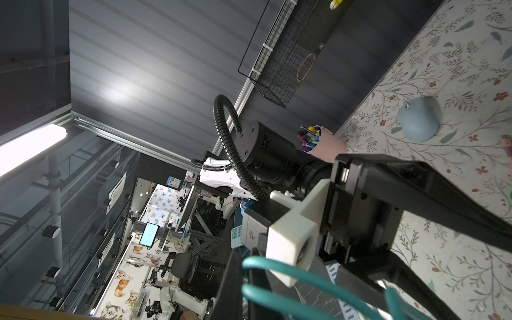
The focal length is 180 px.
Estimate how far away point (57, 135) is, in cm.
56.9
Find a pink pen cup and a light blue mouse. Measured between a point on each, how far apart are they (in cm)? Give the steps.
Pink pen cup: pixel (331, 146), depth ~ 59.5 cm
Light blue mouse: pixel (418, 120), depth ~ 40.9 cm
Gap across the image ~ 12.1 cm
Depth gap = 59.5 - 40.9 = 18.6 cm
Straight-line distance = sqrt(gap across the image**2 + depth gap**2) = sqrt(12.1**2 + 18.6**2) = 22.2 cm
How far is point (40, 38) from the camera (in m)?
1.864
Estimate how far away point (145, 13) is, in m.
0.524
